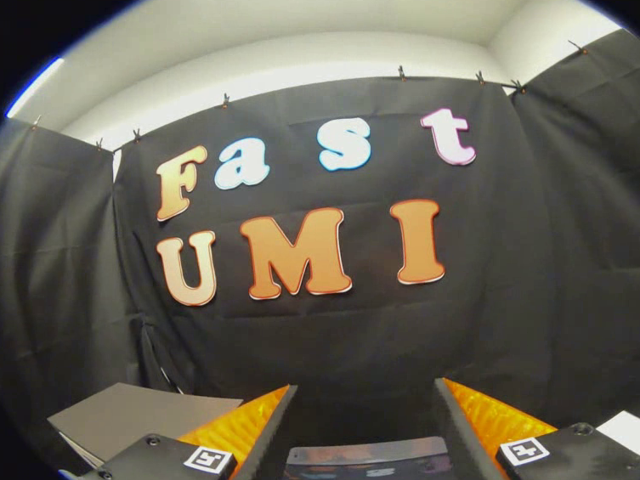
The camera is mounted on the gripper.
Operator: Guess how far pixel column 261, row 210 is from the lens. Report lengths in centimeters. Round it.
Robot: 96 cm
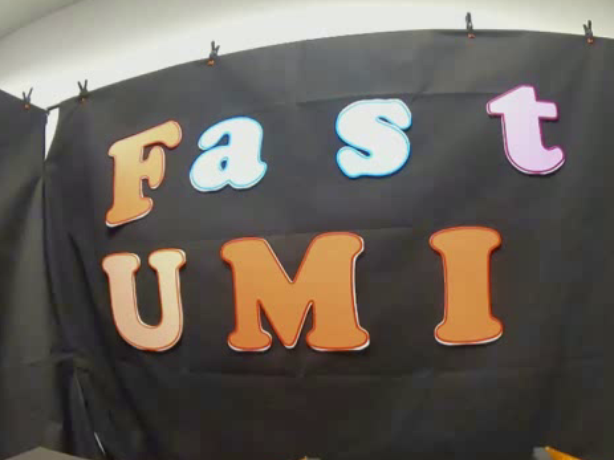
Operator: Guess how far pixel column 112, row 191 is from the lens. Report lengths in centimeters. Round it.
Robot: 125 cm
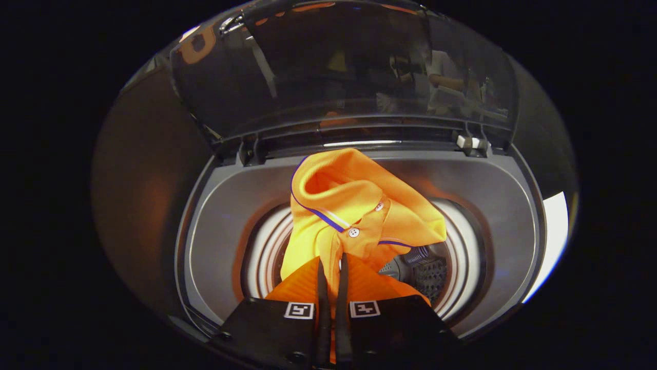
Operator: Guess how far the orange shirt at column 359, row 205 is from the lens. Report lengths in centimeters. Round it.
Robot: 14 cm
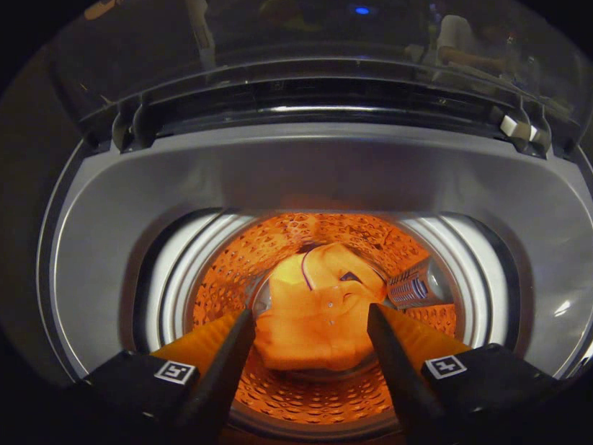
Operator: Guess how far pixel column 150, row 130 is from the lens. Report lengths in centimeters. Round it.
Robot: 11 cm
